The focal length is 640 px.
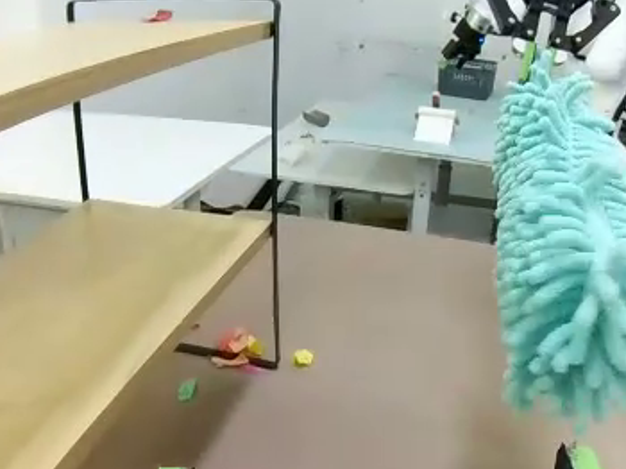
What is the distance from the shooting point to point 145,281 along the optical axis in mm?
466

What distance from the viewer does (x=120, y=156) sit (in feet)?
4.343

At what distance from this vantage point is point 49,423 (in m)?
0.317

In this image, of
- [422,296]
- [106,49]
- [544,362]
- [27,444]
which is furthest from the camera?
[422,296]

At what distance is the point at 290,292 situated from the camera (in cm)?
78.9

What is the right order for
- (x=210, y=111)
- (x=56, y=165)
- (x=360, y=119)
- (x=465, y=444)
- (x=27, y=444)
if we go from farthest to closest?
(x=210, y=111) > (x=360, y=119) > (x=56, y=165) > (x=465, y=444) > (x=27, y=444)

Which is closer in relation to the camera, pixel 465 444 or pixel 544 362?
pixel 544 362

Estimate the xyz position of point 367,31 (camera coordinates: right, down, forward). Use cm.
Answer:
(28.1, -108.3, 331.3)

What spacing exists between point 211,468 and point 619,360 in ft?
1.248

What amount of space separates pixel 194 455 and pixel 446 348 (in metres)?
0.301

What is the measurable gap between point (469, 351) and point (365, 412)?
0.514ft

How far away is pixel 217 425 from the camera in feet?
1.838

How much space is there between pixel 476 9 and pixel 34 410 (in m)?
1.810

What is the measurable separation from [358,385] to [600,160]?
0.377 meters

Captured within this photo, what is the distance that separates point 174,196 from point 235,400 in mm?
575

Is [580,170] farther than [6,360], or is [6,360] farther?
[6,360]

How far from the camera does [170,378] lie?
0.626 metres

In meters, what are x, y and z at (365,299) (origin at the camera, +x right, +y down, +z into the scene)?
(0.064, 0.079, 0.777)

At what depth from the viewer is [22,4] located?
1.716 m

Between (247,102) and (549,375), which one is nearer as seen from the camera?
(549,375)

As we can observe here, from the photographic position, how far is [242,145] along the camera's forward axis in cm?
139.0

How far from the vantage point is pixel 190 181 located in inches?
45.93

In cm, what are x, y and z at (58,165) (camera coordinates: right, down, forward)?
(-53.7, -15.3, 128.9)
